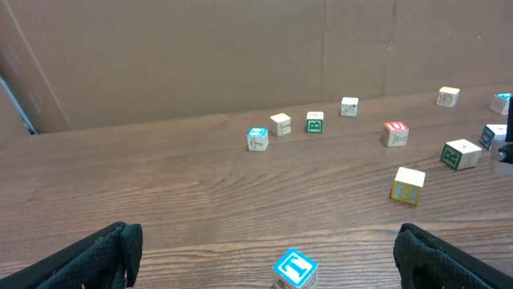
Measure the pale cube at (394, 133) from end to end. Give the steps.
True size ≈ 4.1 cm
Edge pixels: (394, 121), (394, 146)
Size in pixels = 146 - 121 = 25 px
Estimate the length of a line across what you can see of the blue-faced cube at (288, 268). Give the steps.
True size ≈ 3.8 cm
Edge pixels: (273, 268), (317, 268)
Size in pixels = 317 - 273 = 44 px
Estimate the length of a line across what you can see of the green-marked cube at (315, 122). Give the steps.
True size ≈ 4.0 cm
Edge pixels: (315, 111), (315, 132)
Size in pixels = 132 - 111 = 21 px
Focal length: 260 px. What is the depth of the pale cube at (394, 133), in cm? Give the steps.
Depth = focal length × true size / size in pixels = 260 × 4.1 / 25 = 42.6 cm
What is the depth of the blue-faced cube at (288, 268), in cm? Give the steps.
Depth = focal length × true size / size in pixels = 260 × 3.8 / 44 = 22.5 cm
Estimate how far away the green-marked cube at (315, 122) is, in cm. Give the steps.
Depth = focal length × true size / size in pixels = 260 × 4.0 / 21 = 49.5 cm
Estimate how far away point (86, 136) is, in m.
0.595
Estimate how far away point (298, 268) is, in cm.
22.8
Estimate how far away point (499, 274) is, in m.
0.061
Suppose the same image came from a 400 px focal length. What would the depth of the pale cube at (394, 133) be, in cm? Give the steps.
Depth = focal length × true size / size in pixels = 400 × 4.1 / 25 = 65.6 cm
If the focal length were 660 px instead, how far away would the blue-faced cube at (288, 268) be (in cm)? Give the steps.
Depth = focal length × true size / size in pixels = 660 × 3.8 / 44 = 57.0 cm
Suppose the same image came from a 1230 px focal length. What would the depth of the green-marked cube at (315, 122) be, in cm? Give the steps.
Depth = focal length × true size / size in pixels = 1230 × 4.0 / 21 = 234.3 cm
